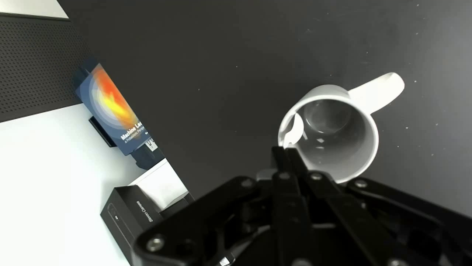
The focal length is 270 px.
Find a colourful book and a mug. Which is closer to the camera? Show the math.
Colourful book: at (97, 91), depth: about 76.6 cm
Mug: at (328, 126), depth: about 35.5 cm
Depths: 35.5 < 76.6
Answer: mug
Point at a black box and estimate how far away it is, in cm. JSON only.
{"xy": [130, 214], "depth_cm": 69.2}
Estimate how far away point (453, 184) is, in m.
0.337
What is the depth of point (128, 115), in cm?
76.5
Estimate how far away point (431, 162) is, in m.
0.337
